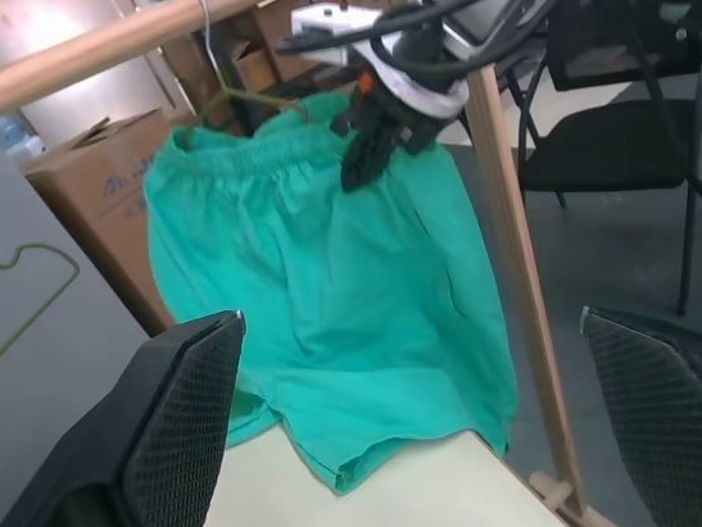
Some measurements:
Operator: Need depth of point [422, 331] from the camera. Report lengths in meters.
Robot: 0.420
Operator: distance point [510, 381] and the wooden rack at pixel [511, 264]
Report lengths in meters.
Robot: 0.347
Operator: In the actual world, point [485, 413] is how far from point [670, 490]? Report lengths in meters.
Robot: 0.370
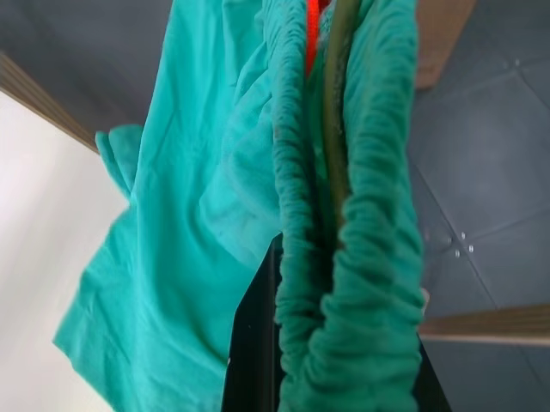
Operator: Need depth of point [42, 293] from the camera. Report lengths in meters.
Robot: 0.257
Operator: distance point [195, 149] and point [105, 279]
Report lengths in meters.
Robot: 0.098
Operator: In the actual world, point [39, 241] is how far from point [280, 169]? Report lengths in meters.
Robot: 0.284
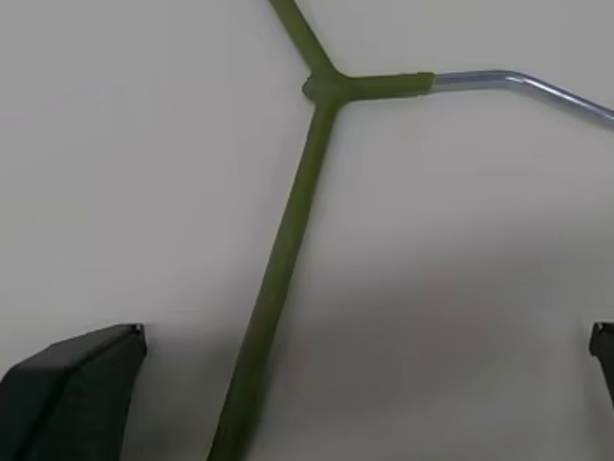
Operator: Need depth of point [112, 401] from the camera. Report lengths in meters.
Robot: 0.084
Operator: distance point [218, 175] and point [425, 75]
Report lengths in meters.
Robot: 0.042
Operator: In the actual world, point [366, 432] is how far from point [540, 441]? Report lengths in meters.
Robot: 0.027
